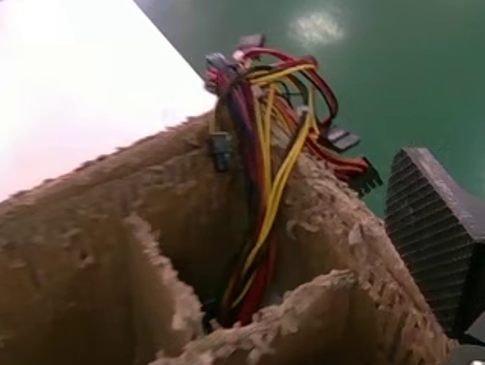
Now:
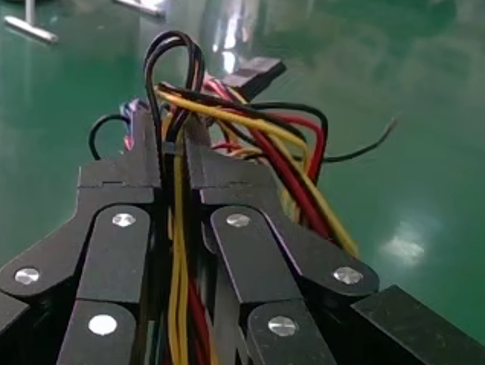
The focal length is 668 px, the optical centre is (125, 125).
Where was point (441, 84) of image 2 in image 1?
out of view
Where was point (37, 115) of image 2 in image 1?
out of view
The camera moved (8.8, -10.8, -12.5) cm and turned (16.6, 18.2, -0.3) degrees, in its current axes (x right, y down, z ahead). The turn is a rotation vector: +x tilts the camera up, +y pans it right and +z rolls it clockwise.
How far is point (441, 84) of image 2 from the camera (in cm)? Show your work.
Same point in image 1: out of view, so can't triangulate
Depth by eye ~ 380.9 cm
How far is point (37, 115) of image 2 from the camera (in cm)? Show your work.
Same point in image 1: out of view, so can't triangulate
Depth by eye ~ 315.7 cm
